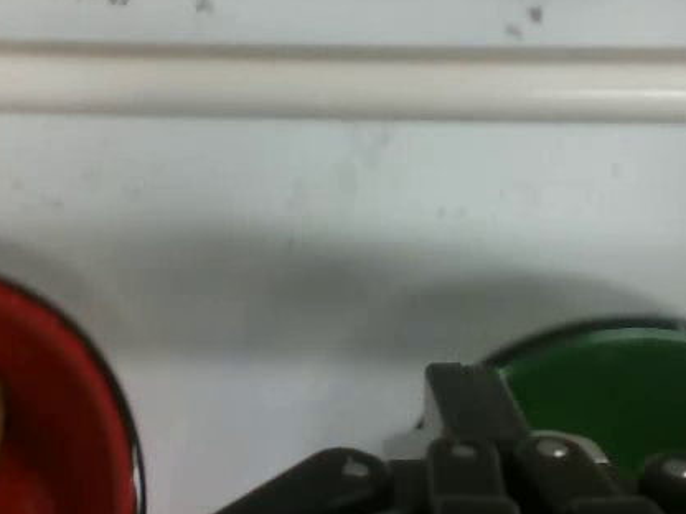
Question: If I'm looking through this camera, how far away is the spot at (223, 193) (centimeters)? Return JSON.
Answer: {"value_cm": 35.8}

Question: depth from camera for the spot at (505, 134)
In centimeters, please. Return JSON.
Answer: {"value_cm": 36.2}

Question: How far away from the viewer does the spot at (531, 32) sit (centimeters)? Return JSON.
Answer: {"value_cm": 36.9}

